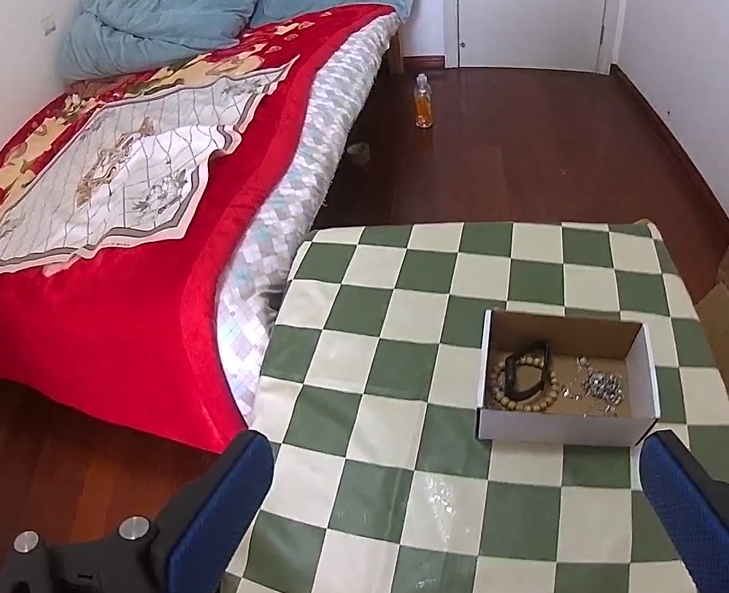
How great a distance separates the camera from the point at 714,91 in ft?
3.46

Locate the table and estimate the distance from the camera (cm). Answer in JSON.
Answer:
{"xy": [378, 508], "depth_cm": 41.4}

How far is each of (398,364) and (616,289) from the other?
0.31 m

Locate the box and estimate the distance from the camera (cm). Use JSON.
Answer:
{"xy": [568, 431], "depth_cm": 39.3}

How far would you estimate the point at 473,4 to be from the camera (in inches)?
75.64

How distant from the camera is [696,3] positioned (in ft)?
3.38

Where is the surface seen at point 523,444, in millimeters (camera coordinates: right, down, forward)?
(162, 156, 428)

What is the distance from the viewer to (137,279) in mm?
617

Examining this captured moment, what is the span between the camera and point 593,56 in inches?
77.96

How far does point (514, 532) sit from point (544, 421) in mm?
115

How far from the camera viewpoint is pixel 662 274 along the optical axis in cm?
53.7

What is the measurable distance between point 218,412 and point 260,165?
1.471 ft

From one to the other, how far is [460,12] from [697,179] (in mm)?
1483

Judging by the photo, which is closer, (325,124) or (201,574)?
(201,574)

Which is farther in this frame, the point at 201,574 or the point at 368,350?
the point at 368,350

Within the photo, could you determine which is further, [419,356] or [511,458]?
[419,356]

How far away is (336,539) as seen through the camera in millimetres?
398

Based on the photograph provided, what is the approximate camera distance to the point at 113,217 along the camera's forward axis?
0.75 metres

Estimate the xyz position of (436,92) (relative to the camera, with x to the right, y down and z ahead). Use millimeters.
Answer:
(321, -1003, 2019)
